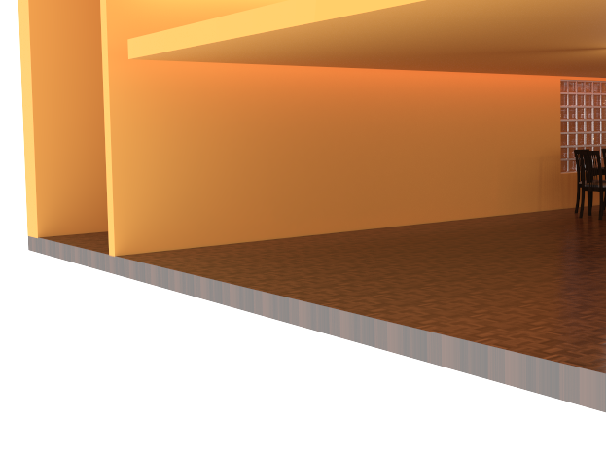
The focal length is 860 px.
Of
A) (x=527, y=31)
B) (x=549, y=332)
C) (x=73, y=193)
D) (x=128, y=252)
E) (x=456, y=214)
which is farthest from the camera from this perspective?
(x=456, y=214)

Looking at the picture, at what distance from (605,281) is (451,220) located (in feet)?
14.3

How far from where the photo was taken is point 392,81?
9.54m

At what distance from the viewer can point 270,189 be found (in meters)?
8.69

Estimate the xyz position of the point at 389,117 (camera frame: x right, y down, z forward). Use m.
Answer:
(0.96, -1.22, 9.55)

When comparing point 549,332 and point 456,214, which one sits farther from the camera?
point 456,214

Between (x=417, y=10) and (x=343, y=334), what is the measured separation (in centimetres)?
192

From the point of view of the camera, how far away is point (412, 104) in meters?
9.74

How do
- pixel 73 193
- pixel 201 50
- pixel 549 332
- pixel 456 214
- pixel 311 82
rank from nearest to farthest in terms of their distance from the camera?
pixel 549 332, pixel 201 50, pixel 311 82, pixel 73 193, pixel 456 214

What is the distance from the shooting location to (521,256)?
23.6ft

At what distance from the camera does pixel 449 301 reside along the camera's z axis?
17.4 feet

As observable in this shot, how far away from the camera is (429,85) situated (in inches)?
389

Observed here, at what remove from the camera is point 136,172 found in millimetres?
7813

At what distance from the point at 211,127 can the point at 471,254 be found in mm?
2737

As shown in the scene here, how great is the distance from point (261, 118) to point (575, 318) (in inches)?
178

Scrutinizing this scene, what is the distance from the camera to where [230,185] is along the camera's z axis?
8398 mm

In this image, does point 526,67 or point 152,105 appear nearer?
point 152,105

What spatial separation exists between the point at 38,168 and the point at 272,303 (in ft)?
15.1

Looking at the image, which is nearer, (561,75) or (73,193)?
(73,193)

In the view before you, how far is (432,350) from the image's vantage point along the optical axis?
14.9 feet

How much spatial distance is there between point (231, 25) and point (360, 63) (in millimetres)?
2499

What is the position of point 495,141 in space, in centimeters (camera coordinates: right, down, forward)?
(238, -106, 1060)

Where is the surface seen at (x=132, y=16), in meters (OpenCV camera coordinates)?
(-1.53, -1.89, 7.67)
